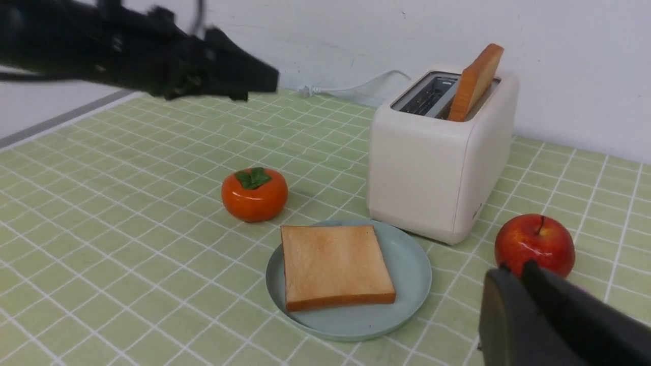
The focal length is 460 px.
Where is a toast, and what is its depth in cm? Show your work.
Location: (337, 276)
Endpoints: (284, 269), (384, 261)
Span in pixels = sqrt((384 - 284)^2 + (269 - 261)^2) = 100 px
Physical span: about 11.3 cm
Depth = focal length * physical span / span in pixels = 460 * 11.3 / 100 = 52.0 cm
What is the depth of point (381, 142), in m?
0.530
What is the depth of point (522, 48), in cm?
76.1
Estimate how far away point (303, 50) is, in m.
1.041
